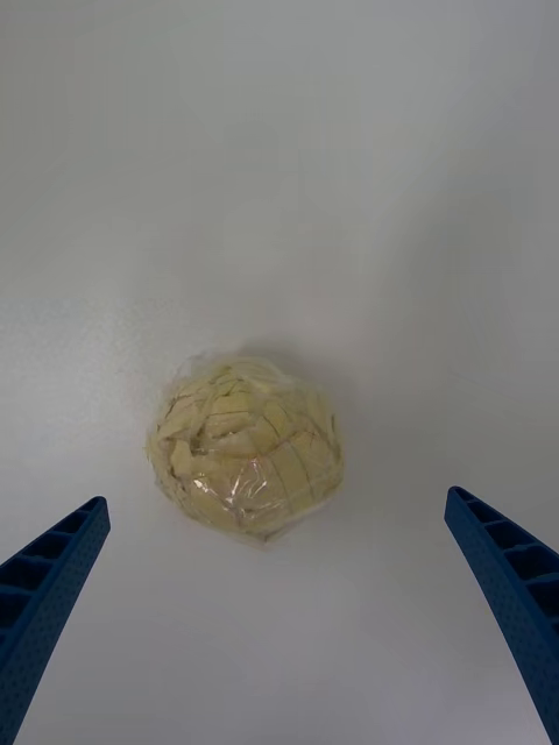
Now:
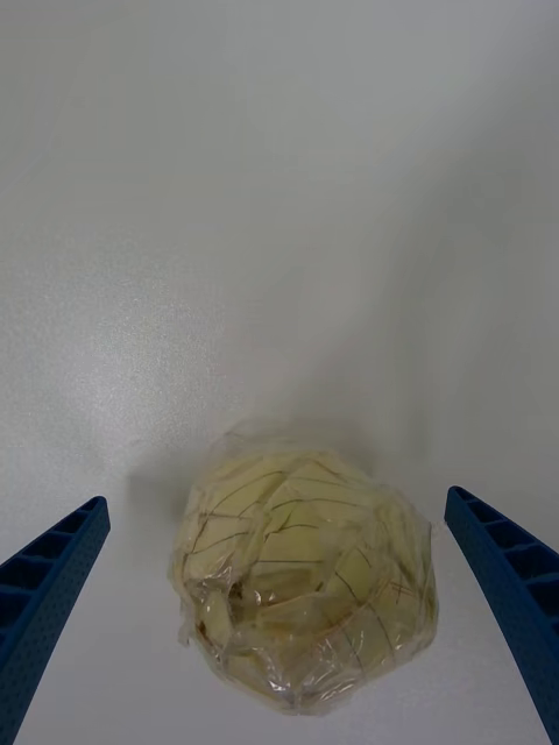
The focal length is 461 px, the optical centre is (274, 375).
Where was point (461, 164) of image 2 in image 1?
[360, 155]
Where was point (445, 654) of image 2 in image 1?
[371, 541]
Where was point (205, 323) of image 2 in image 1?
[171, 275]
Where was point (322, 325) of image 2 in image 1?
[261, 275]
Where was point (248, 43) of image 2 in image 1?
[200, 69]
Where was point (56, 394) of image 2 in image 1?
[53, 333]
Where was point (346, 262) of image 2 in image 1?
[278, 228]
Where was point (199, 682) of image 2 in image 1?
[171, 573]
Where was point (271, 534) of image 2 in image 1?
[219, 397]
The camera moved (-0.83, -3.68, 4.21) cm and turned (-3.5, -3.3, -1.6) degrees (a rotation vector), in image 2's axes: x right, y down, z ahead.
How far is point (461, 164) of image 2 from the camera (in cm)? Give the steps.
Match in image 1: (360, 155)
Lens distortion: small
Without the rotation = (360, 155) rotated by (3.5, 3.3, 1.6) degrees = (398, 119)
Disparity in x = 398 - 461 = -63 px
Pixels from centre = 398 - 274 = 124 px
Depth = (focal length * move right - pixels from centre * move ahead) / disparity = (461 * (-0.83) - 124 * 4.21) / (-63) = (-382.63 - 522.04) / (-63) = -904.67 / (-63) = 14.4 cm
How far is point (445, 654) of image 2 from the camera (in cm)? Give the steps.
Match in image 1: (371, 541)
Lens distortion: small
Without the rotation = (371, 541) rotated by (3.5, 3.3, 1.6) degrees = (393, 515)
Disparity in y = 515 - 654 = -139 px
Pixels from centre = 515 - 375 = 140 px
Depth = (focal length * move down - pixels from centre * move ahead) / disparity = (461 * (-3.68) - 140 * 4.21) / (-139) = (-1696.48 - 589.4) / (-139) = -2285.88 / (-139) = 16.4 cm
